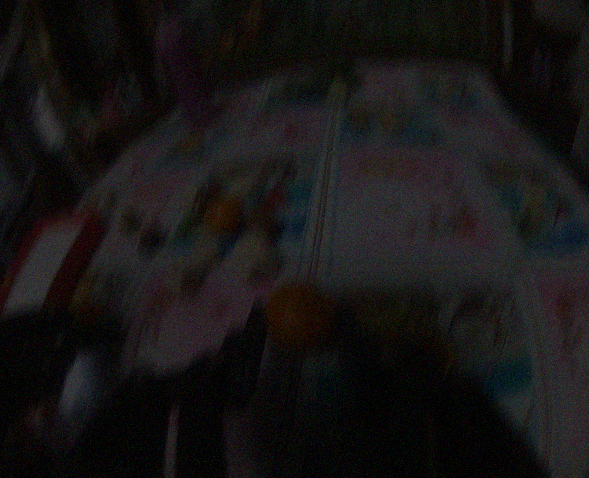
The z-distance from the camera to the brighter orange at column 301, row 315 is 10.2 cm.
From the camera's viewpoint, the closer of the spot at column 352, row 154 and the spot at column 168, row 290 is the spot at column 168, row 290.
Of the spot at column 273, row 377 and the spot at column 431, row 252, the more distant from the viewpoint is the spot at column 431, row 252.
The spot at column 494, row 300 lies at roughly 10.9 cm from the camera.
